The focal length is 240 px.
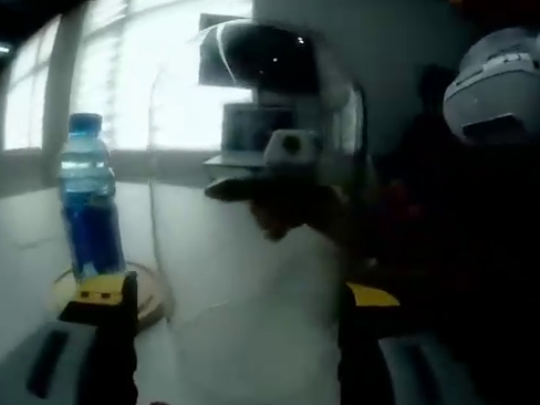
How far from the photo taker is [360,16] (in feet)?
3.230

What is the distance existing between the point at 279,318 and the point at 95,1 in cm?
305.6

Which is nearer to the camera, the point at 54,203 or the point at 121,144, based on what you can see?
the point at 54,203

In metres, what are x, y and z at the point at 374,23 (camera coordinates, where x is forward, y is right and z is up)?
(0.977, 0.662, 1.012)

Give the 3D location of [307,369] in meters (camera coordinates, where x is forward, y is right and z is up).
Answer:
(0.176, 0.039, -0.155)

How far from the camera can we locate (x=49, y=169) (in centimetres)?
159.8

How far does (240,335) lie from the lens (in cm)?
22.0

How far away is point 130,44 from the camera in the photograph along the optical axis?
1.300m

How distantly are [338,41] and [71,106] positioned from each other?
2314 mm

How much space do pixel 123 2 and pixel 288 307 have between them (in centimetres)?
253.6

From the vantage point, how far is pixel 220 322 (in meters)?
0.238

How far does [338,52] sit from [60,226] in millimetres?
1439

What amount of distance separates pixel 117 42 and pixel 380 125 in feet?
6.829

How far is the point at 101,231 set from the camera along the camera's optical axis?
0.197 metres

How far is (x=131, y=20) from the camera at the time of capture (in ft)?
4.110

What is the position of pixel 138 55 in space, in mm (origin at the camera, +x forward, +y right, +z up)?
(1310, -977, 1101)

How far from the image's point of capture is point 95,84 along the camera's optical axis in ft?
4.615

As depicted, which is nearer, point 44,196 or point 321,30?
point 44,196

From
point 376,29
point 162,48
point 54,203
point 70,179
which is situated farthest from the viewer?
point 162,48

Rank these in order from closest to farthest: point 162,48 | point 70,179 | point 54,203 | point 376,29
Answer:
point 70,179 → point 54,203 → point 376,29 → point 162,48

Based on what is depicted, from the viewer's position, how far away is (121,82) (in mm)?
1372

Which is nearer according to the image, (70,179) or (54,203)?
(70,179)

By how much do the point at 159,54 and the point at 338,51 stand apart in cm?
121.5
